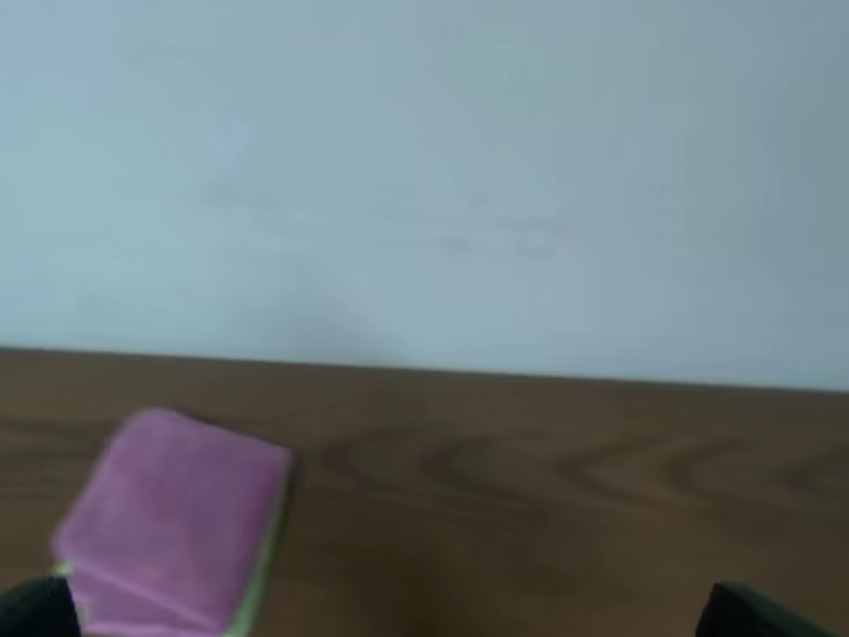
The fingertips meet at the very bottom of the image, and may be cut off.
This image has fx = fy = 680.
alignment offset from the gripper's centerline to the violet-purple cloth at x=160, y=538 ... Left by 13.9 centimeters; down by 20.7 centimeters.
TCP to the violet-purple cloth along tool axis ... 26.4 centimeters.
